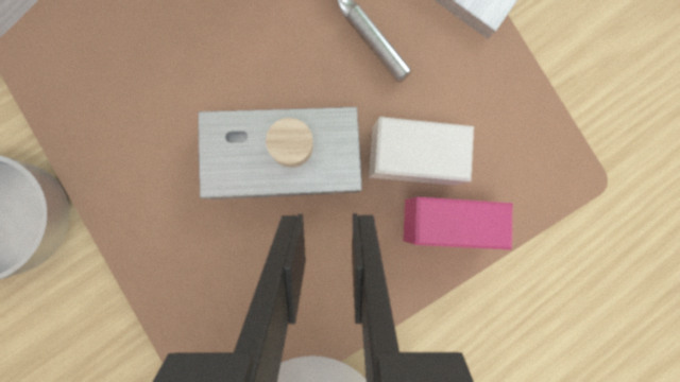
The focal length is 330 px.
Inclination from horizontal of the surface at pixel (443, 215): 0 deg
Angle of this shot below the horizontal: 84 deg
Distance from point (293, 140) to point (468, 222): 0.089 m
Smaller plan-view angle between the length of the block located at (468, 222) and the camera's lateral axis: 3 deg
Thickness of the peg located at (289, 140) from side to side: 0.021 m
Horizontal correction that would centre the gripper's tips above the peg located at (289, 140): 0.045 m
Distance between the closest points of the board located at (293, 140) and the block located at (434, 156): 0.006 m
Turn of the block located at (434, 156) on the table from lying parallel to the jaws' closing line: 5 deg
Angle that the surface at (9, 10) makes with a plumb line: 0 deg
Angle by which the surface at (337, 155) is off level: 0 deg
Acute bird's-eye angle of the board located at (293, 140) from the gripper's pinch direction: 3 deg
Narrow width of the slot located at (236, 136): 0.006 m
